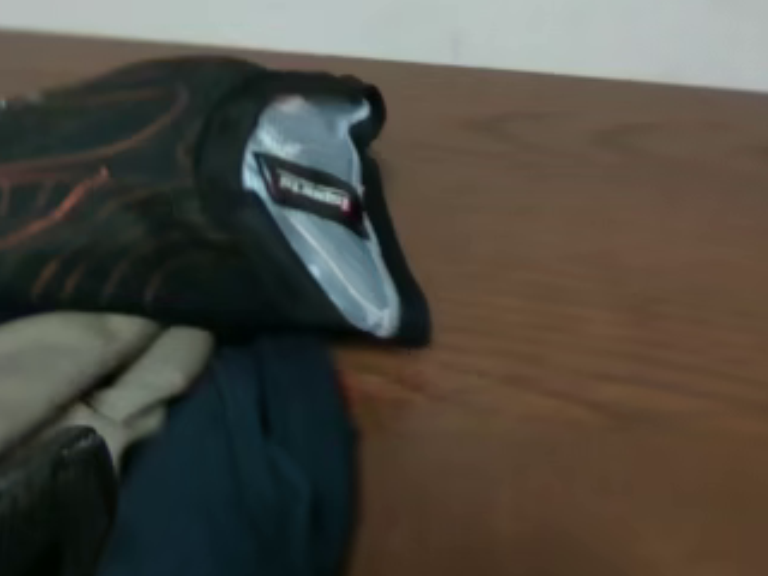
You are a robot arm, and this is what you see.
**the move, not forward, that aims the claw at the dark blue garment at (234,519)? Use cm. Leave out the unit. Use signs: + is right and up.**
-7.3, -11.6

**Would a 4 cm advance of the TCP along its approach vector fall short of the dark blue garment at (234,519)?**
yes

